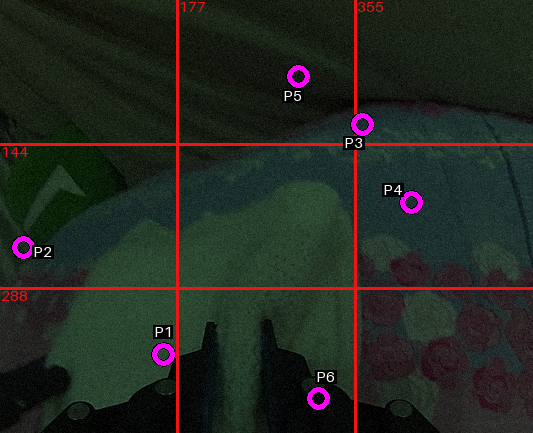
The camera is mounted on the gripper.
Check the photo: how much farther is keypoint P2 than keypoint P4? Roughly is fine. Approximately 375 millimetres
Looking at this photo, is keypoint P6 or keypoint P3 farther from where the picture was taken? Keypoint P3
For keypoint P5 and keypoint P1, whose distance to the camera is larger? Keypoint P5
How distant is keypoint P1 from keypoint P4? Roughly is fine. Approximately 222 millimetres
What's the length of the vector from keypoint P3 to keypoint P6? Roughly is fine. Approximately 330 millimetres
